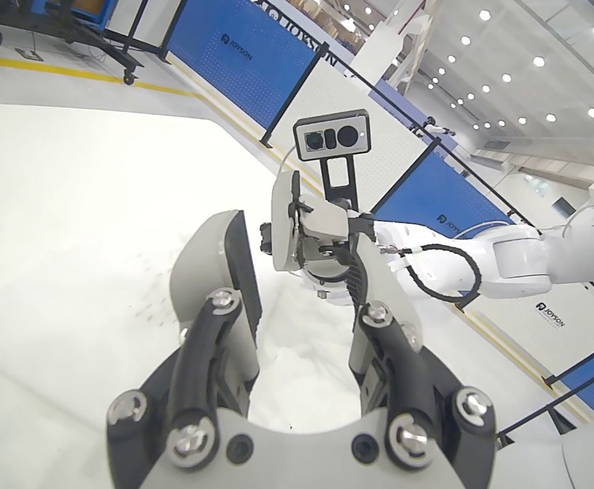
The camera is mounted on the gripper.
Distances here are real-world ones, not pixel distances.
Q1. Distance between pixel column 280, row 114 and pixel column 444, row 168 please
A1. From pixel column 280, row 114 to pixel column 444, row 168 it is 1.74m.

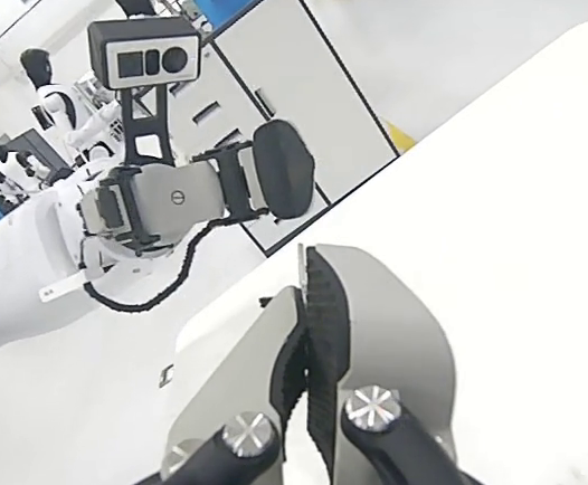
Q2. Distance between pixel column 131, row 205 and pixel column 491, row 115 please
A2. From pixel column 131, row 205 to pixel column 491, row 115 it is 0.40m.

